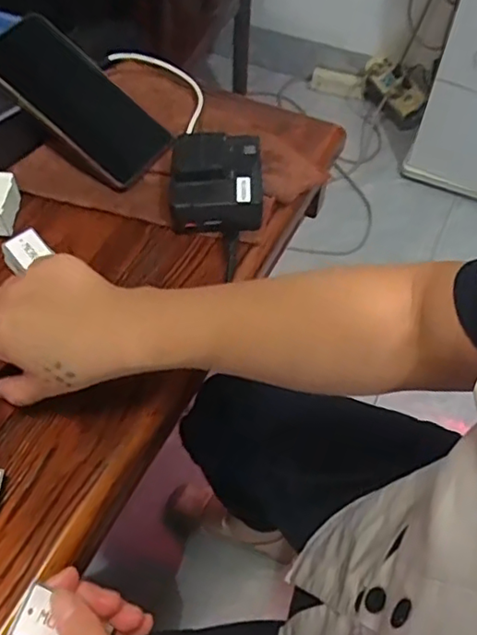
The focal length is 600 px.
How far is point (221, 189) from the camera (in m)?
0.456
